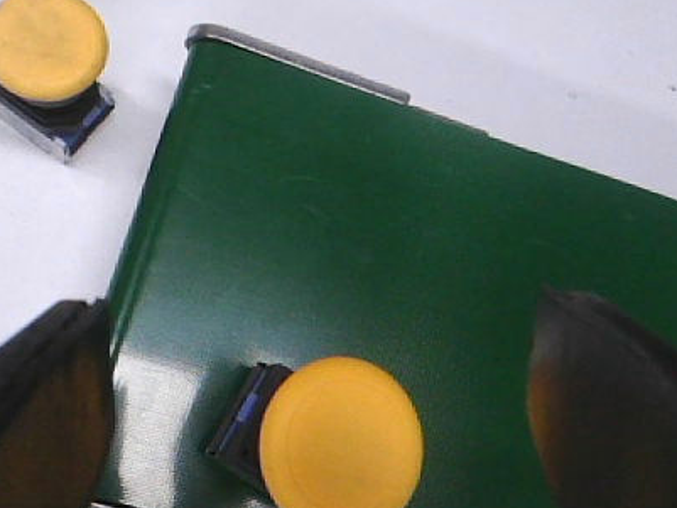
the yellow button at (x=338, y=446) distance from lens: 18.5 centimeters
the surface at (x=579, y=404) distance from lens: 11.0 centimeters
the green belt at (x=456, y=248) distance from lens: 29.1 centimeters
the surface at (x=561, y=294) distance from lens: 11.8 centimeters
